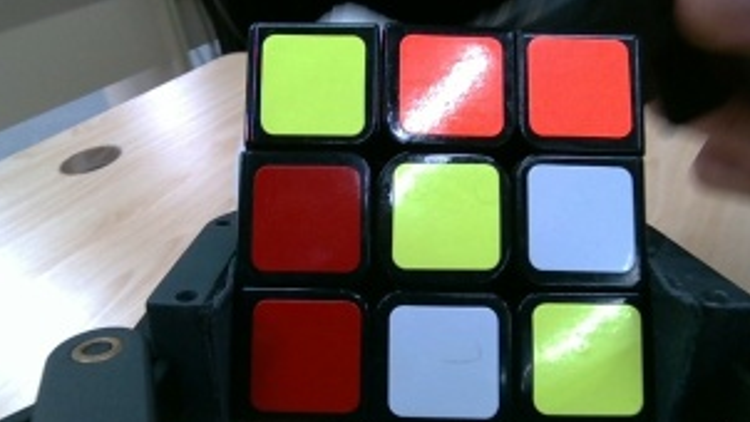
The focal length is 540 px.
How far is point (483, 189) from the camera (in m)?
0.08
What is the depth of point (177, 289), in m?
0.08
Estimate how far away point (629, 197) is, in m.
0.08
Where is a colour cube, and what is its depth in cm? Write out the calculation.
Position in the image: (443, 299)
Edge pixels: (239, 225), (644, 225)
Span in pixels = 644 - 239 = 405 px
Physical span: about 6.1 cm
Depth = focal length * physical span / span in pixels = 540 * 6.1 / 405 = 8.1 cm
